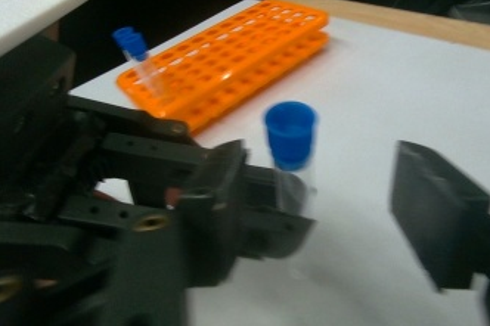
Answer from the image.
In this picture, how far from the camera is the orange rack at column 217, row 68? A rough figure will do.
That's 35 cm.
Before I go further, how long is the blue cap at column 291, row 115? A rough figure will do.
It measures roughly 2 cm.
